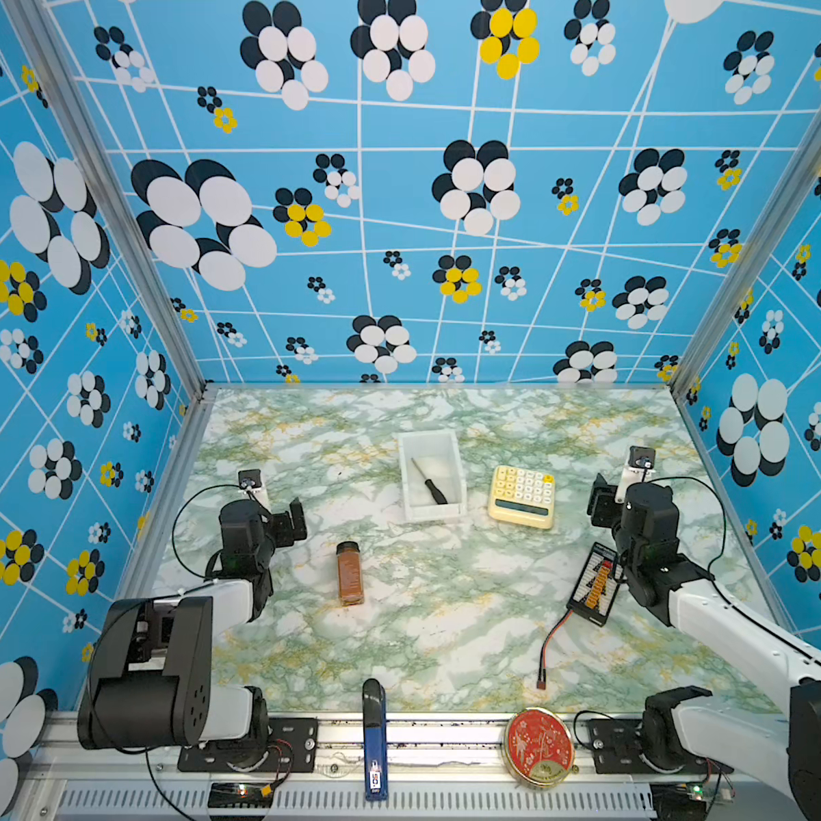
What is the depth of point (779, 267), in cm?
92.9
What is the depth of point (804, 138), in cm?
82.7
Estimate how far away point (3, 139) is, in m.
0.675
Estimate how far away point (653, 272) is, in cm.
102.3
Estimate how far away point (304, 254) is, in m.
0.987
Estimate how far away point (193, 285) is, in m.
1.057
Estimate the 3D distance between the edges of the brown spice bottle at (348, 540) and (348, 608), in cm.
11.8
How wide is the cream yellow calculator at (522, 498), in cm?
12.7
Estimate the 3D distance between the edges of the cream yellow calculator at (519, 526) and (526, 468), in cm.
12.1
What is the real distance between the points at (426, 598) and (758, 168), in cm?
94.2
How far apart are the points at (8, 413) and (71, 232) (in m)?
0.317
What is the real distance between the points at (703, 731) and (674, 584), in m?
0.172
